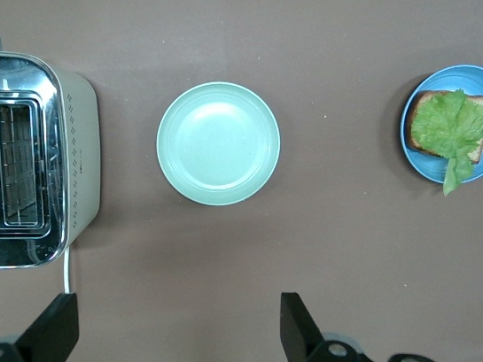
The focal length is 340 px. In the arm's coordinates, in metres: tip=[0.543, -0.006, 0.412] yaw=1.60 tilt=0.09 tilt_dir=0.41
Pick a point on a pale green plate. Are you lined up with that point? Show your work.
Pale green plate: pixel (218, 144)
Where the gripper would land: (187, 164)
Error right in the picture ≈ 0.053 m
Error up in the picture ≈ 0.031 m
Picture right, in the arm's axes = (cos(yaw), sin(yaw)) = (cos(1.60), sin(1.60)) = (-0.029, 1.000)
Picture up, in the arm's axes = (-sin(yaw), cos(yaw)) = (-1.000, -0.029)
Move = error right * picture right + error up * picture up = 0.053 * (-0.029, 1.000) + 0.031 * (-1.000, -0.029) = (-0.033, 0.052) m
Goal = tip + move = (0.543, -0.006) + (-0.033, 0.052) = (0.510, 0.046) m
Length of the move = sqrt((-0.033)^2 + 0.052^2) = 0.062 m
Lined up (within 0.02 m)? 0.062 >= 0.02, so no
